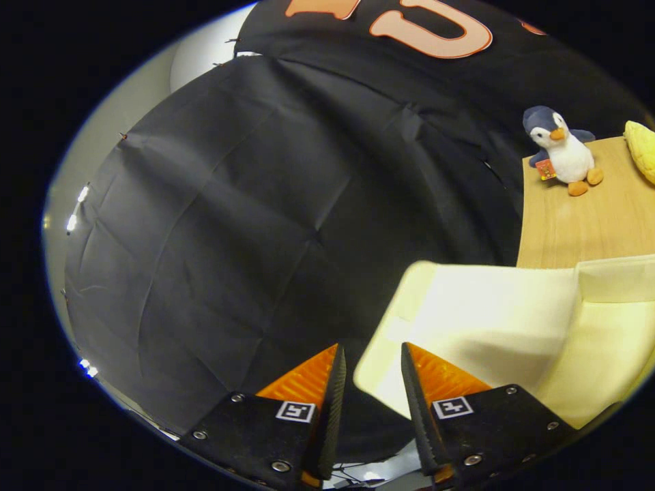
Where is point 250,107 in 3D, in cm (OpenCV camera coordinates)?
(-29.3, -53.6, 59.3)

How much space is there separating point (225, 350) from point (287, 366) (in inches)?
7.85

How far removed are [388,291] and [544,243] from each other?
1.619 feet

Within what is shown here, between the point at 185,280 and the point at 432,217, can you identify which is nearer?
the point at 185,280

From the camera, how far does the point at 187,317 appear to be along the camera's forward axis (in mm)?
531

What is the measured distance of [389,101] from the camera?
605mm

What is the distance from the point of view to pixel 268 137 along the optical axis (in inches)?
24.00

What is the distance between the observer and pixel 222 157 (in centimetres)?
58.1

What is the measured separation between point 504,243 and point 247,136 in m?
1.12

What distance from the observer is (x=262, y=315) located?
0.59 metres

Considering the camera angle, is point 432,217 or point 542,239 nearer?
point 542,239

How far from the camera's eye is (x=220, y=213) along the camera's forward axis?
22.78 inches

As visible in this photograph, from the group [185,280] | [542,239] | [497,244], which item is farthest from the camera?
[497,244]

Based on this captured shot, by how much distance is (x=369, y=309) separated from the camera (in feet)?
2.19

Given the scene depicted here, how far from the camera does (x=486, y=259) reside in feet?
2.60

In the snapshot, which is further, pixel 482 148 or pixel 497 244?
pixel 497 244

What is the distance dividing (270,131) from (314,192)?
0.28 meters

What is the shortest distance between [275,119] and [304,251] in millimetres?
501

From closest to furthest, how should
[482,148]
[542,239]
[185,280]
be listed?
[542,239] < [185,280] < [482,148]

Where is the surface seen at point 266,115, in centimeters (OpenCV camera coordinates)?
(-22.5, -48.8, 60.5)

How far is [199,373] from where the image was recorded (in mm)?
514

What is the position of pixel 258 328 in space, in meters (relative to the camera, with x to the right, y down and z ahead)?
(-0.208, 0.266, 0.584)

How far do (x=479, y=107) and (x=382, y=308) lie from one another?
0.85 metres
